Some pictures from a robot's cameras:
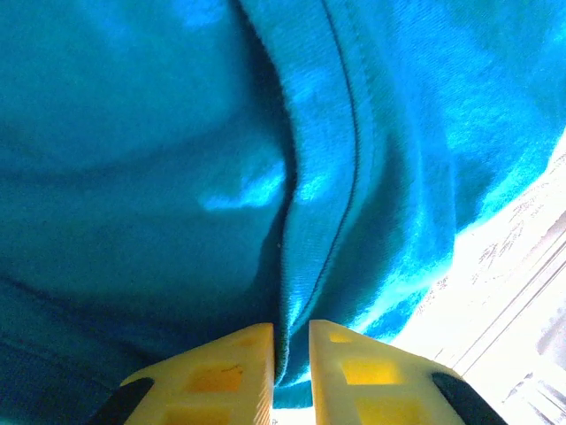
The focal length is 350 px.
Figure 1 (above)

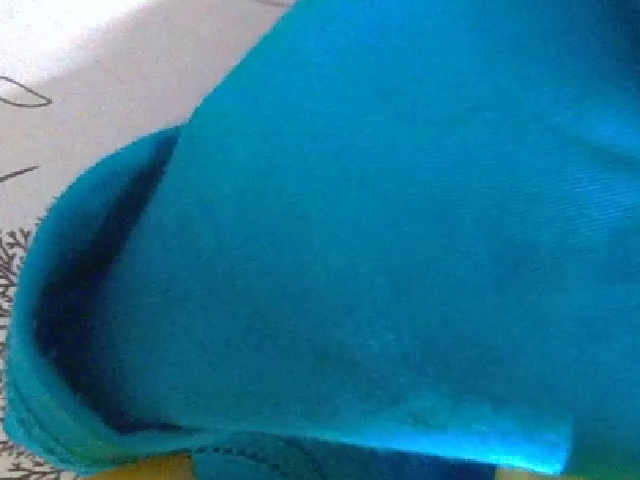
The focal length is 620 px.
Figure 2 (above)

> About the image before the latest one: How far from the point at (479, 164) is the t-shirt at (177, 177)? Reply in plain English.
The distance is about 8.9 centimetres.
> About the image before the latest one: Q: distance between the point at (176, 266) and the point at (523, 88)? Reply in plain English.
It comes to 10.6 centimetres.
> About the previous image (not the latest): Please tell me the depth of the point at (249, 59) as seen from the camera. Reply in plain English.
About 6.8 centimetres.
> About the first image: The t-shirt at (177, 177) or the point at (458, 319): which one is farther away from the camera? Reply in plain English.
The point at (458, 319) is deeper.
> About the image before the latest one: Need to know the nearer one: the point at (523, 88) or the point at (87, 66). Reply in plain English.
Closer: the point at (87, 66)
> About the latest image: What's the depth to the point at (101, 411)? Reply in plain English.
8.6 centimetres.
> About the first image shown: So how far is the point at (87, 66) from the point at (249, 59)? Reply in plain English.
Approximately 2.9 centimetres.
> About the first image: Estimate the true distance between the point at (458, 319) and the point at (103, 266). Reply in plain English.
About 21.3 centimetres.
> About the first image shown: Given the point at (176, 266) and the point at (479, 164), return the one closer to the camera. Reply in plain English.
Looks like the point at (176, 266).
